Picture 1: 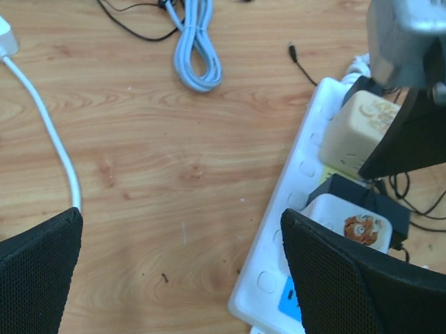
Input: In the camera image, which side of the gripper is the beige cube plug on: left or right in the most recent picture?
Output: Right.
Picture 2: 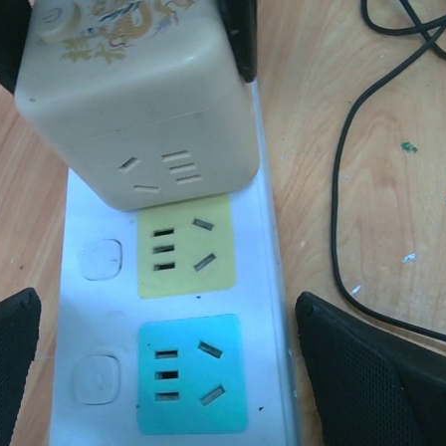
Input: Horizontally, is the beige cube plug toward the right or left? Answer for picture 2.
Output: Left.
